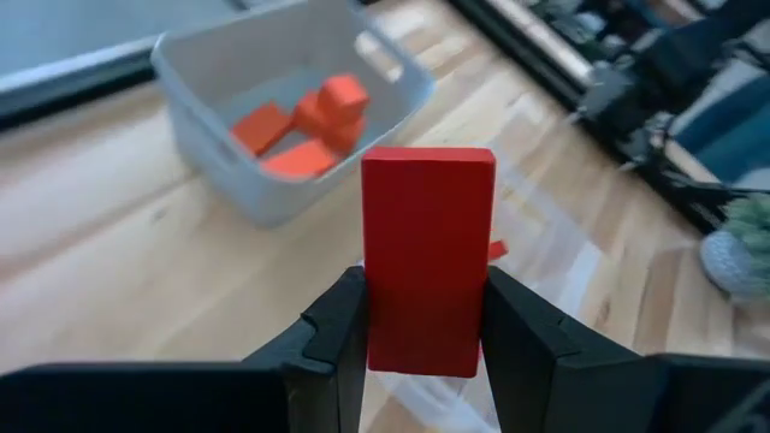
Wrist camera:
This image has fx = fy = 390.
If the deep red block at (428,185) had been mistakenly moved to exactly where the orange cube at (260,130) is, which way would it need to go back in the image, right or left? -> right
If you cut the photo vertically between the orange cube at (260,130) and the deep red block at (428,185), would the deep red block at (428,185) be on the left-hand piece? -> no
